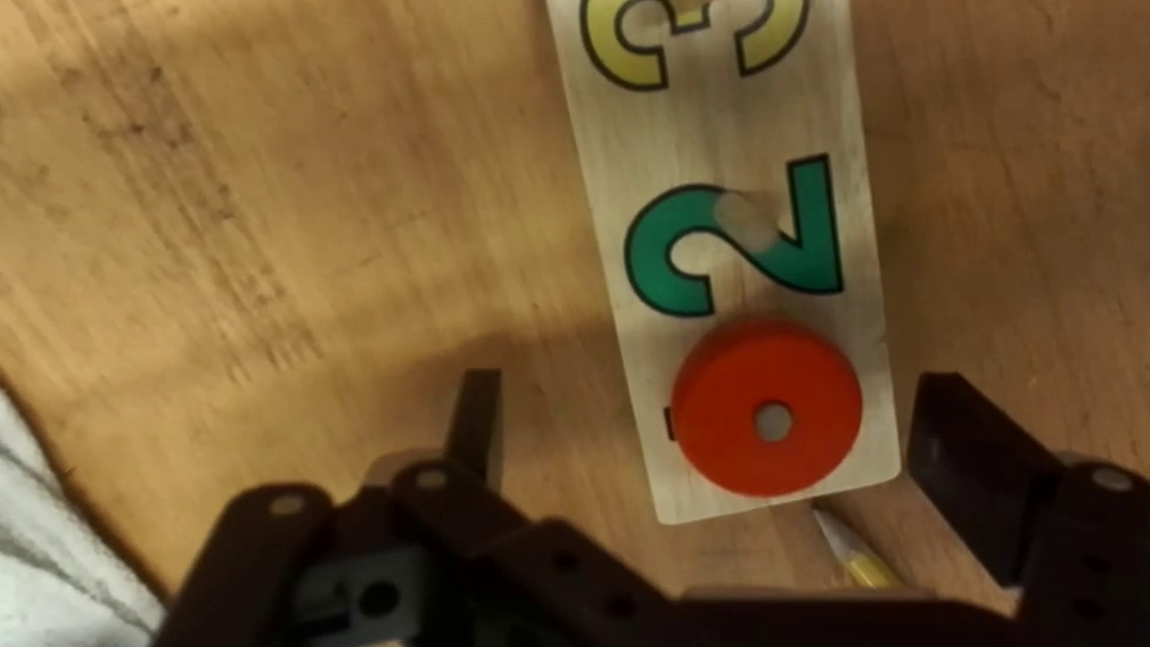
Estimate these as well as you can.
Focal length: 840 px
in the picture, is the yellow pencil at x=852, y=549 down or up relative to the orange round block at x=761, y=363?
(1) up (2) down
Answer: 2
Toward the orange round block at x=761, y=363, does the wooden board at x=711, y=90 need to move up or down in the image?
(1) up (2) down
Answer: 2
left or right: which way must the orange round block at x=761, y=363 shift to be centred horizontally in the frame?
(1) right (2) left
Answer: 2
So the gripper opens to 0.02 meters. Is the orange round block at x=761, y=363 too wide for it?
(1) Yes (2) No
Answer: 1
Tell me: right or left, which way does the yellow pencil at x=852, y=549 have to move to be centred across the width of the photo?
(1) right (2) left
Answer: 2
